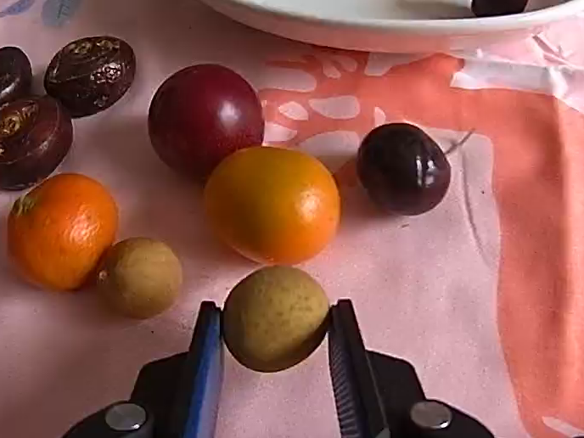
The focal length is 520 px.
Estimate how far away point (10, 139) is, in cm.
18.0
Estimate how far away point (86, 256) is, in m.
0.144
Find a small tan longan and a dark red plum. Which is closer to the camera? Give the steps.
Small tan longan: pixel (275, 317), depth ≈ 11.1 cm
Dark red plum: pixel (204, 118), depth ≈ 16.4 cm
Comparison: 11.1 < 16.4
Closer to the camera: small tan longan
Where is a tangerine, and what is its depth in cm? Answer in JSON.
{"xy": [63, 231], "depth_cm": 14.1}
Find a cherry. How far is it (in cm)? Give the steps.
Position in the image: (404, 169)
Edges: (381, 126), (425, 212)
Size in the image = √((425 − 381)² + (212 − 126)²) = 97 px
Actual size ≈ 3.0 cm
Depth = focal length × actual size / size in the image = 520 × 3.0 / 97 = 16.1 cm
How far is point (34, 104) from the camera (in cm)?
19.0
